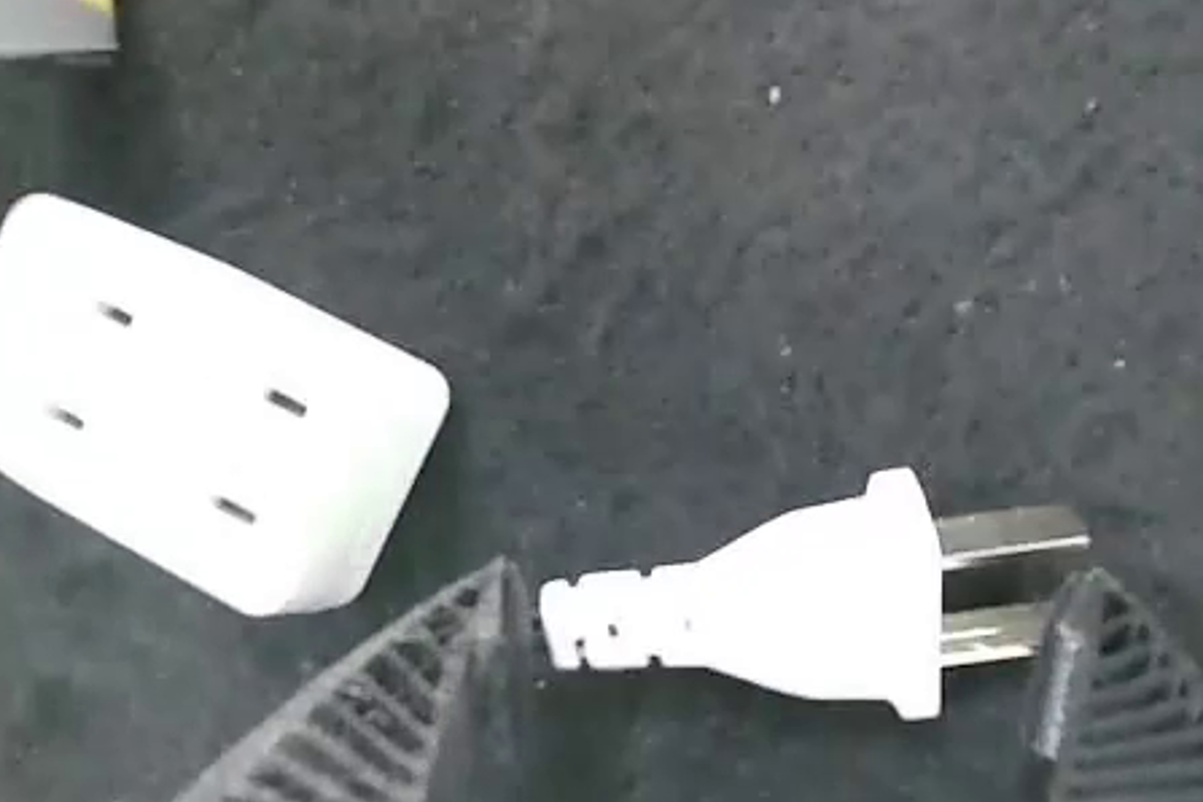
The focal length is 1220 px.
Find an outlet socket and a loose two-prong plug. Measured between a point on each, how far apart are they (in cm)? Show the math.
Outlet socket: pixel (195, 434), depth ≈ 12.1 cm
Loose two-prong plug: pixel (854, 590), depth ≈ 11.8 cm
Gap in the image plane ≈ 6.6 cm
Depth gap = 12.1 - 11.8 = 0.3 cm
Straight-line distance = sqrt(gap in the image plane^2 + depth gap^2) = sqrt(6.6^2 + 0.3^2) = 6.6 cm
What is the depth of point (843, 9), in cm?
13.1
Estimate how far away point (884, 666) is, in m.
0.12
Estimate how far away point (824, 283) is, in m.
0.13
